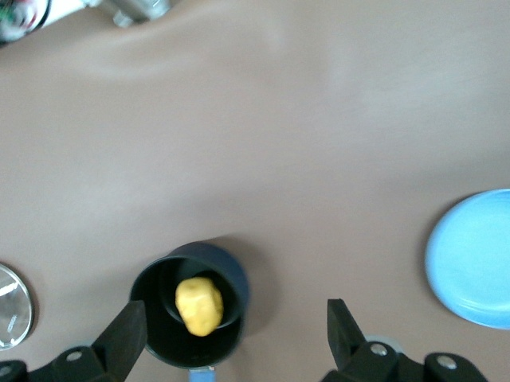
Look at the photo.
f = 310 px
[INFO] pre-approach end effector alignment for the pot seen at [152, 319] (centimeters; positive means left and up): [14.9, -17.5]
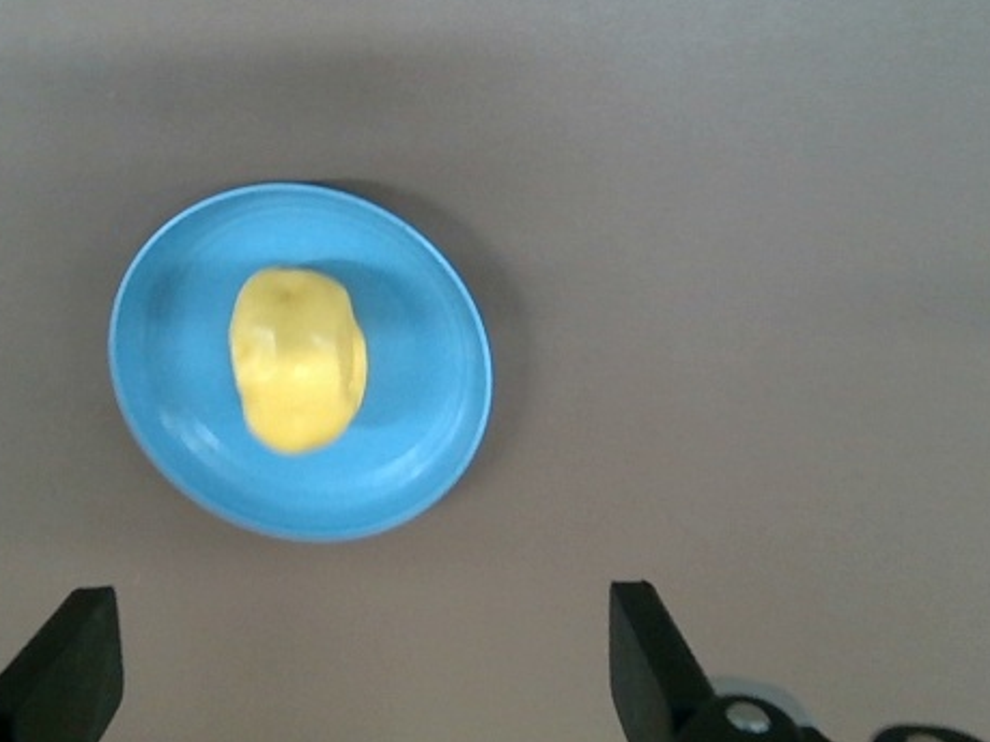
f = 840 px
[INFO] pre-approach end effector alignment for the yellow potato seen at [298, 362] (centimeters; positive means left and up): [4.5, 0.3]
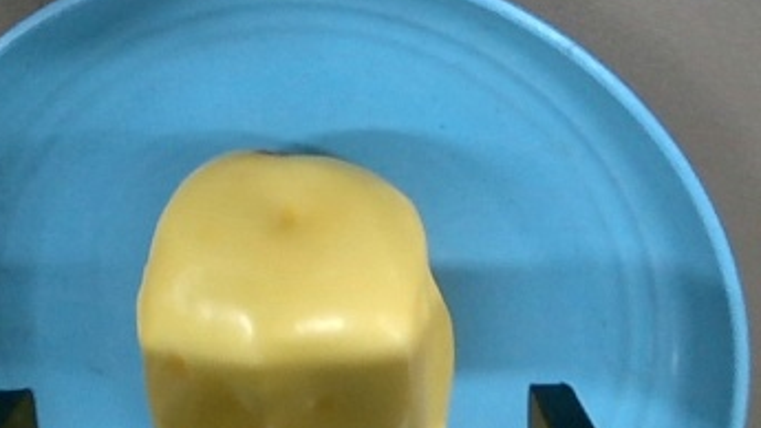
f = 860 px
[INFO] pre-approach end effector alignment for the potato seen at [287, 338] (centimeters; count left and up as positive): [0.0, 1.5]
